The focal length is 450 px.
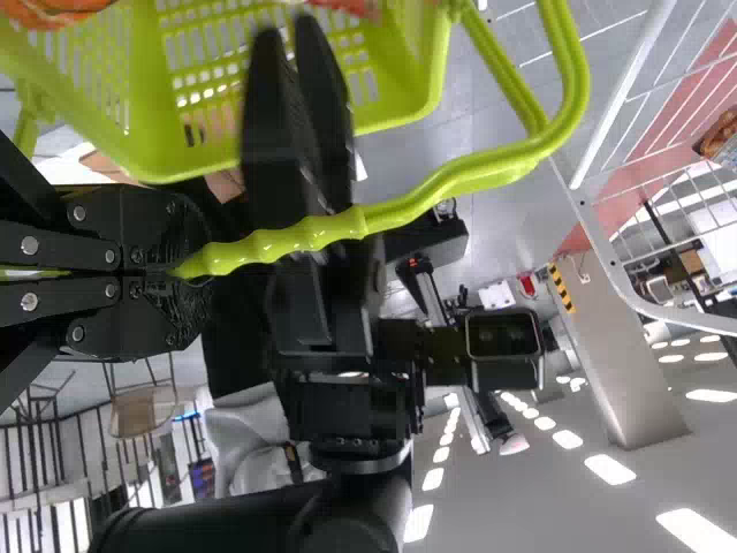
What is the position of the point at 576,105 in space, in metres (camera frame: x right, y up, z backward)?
(0.077, 0.062, -0.167)

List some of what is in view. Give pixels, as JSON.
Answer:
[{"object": "handle", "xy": [438, 190]}]

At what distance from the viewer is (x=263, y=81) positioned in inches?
6.75

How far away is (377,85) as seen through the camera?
13.54 inches

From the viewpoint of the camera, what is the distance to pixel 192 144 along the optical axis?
13.74 inches

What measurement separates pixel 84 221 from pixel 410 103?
0.811ft

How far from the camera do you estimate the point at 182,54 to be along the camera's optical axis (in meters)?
0.350

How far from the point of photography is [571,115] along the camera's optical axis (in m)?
0.168

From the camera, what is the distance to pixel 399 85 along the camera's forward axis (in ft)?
1.103

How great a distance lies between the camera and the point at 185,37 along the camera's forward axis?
34.8cm

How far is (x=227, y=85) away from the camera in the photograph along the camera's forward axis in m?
0.356

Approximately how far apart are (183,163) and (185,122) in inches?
1.42

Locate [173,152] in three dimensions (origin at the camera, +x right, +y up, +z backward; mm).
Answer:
(-148, 91, -343)

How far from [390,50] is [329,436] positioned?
281 millimetres
